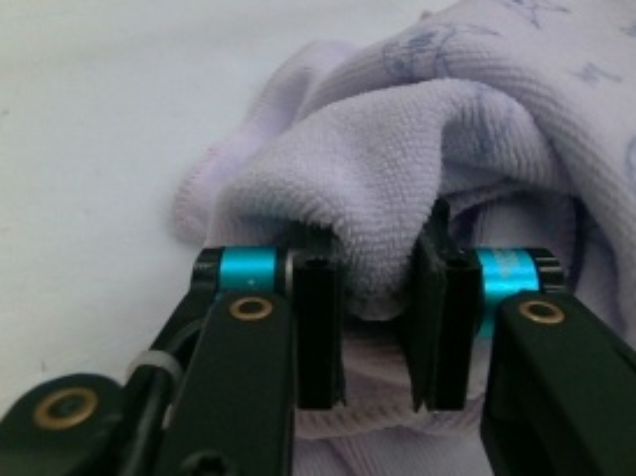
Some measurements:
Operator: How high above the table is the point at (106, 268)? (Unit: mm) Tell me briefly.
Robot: Its height is 0 mm.
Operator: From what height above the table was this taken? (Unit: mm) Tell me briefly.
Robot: It's 150 mm up.
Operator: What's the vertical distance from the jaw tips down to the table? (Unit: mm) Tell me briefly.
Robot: I'd estimate 64 mm.
